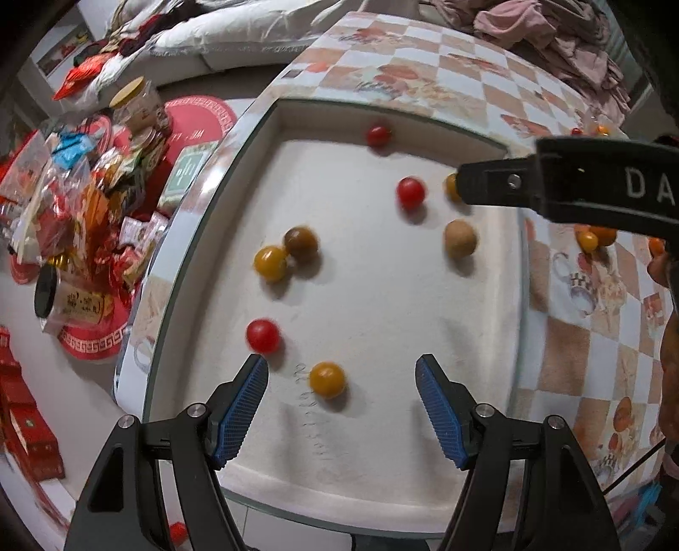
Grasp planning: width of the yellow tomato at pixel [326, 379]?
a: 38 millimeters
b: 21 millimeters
b
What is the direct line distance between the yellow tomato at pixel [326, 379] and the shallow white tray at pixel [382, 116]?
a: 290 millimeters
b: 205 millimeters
b
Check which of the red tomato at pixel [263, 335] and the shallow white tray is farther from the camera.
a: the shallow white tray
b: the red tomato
a
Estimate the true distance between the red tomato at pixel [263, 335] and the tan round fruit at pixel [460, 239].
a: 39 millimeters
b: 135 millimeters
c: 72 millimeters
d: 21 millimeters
b
